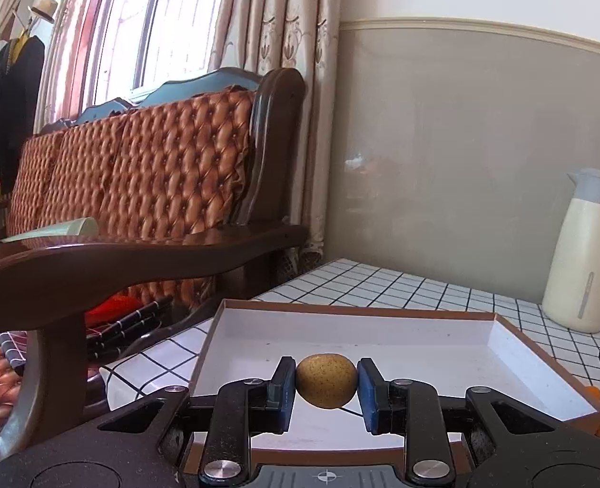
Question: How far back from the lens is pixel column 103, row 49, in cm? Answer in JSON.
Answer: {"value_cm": 148.9}

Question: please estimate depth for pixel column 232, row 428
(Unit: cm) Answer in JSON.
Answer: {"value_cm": 7.3}

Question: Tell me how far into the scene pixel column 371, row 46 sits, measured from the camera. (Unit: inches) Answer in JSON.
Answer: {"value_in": 27.4}

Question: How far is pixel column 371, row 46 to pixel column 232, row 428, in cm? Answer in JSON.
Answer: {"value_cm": 80.7}

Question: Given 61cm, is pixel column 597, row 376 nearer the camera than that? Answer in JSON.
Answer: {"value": true}

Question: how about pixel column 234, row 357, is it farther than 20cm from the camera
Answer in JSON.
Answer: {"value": true}

